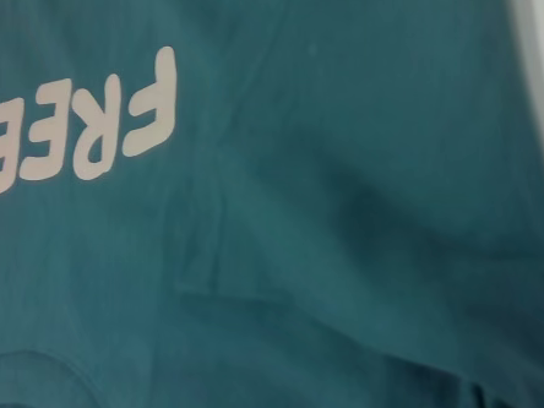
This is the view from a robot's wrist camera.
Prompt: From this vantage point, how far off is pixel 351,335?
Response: 244mm

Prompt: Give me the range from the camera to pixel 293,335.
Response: 259mm

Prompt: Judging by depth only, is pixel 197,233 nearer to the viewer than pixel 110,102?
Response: yes

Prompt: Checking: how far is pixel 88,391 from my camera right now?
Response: 316mm

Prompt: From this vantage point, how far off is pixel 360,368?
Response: 239mm

